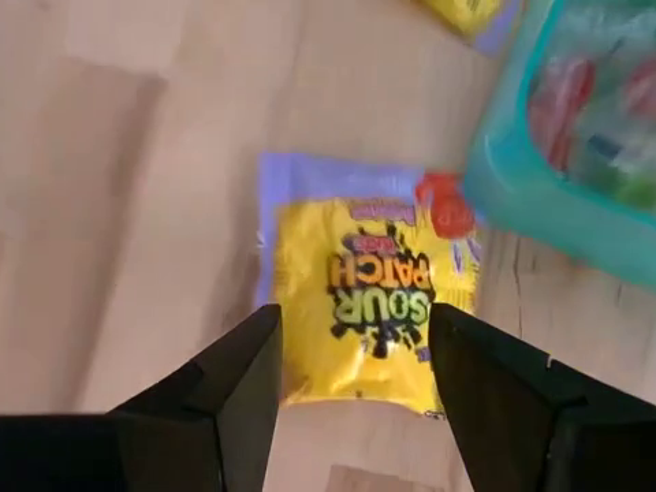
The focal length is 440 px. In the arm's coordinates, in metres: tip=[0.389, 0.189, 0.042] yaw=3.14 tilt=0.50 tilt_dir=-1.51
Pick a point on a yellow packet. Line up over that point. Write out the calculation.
Yellow packet: pixel (373, 317)
Spot straight below the gripper: (357, 318)
Offset right in the image: about 0.005 m
Offset up in the image: about 0.001 m
Image right, in the arm's axes = (cos(yaw), sin(yaw)) = (cos(3.14), sin(3.14)) = (-1.000, 0.002)
Image up, in the arm's axes = (-sin(yaw), cos(yaw)) = (-0.002, -1.000)
Move = offset right * image right + offset up * image up = 0.005 * (-1.000, 0.002) + 0.001 * (-0.002, -1.000) = (-0.005, -0.001) m
Target = tip + move = (0.389, 0.189) + (-0.005, -0.001) = (0.384, 0.188) m
Length of the move = sqrt((-0.005)^2 + (-0.001)^2) = 0.005 m
Lined up before moving (within 0.02 m)? 0.005 < 0.02, so yes
